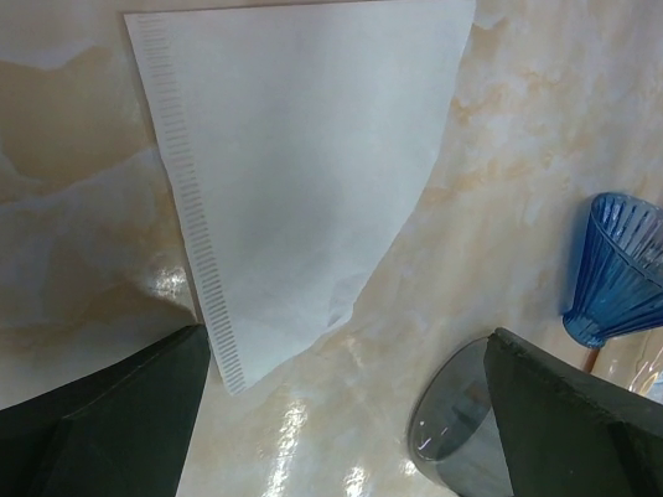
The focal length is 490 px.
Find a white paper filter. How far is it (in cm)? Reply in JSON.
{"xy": [300, 115], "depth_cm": 14.5}
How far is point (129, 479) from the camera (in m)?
0.099
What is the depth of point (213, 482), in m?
0.182
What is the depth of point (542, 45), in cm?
20.5
